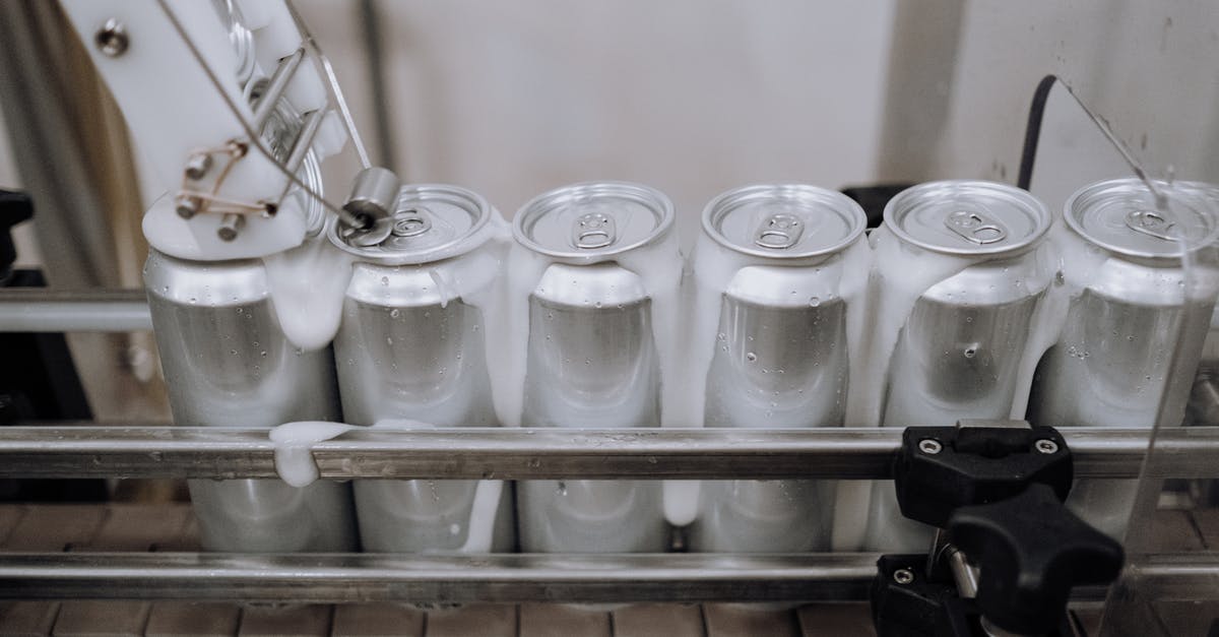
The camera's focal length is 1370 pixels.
> Looking at this picture, how long is the aluminum can seen at [953, 316]?
Approx. 0.136m
> How do the black clamp seen at [988, 535] and the can lid seen at [967, 217] compare, which is closer to the camera?
The black clamp
> how long the can lid seen at [967, 217] in real life
Approx. 0.062m
> I'd like to know the width of the aluminum can seen at [953, 316].
Approx. 0.056m
> Grasp planning: width of the black clamp seen at [988, 535]?
Approx. 0.073m
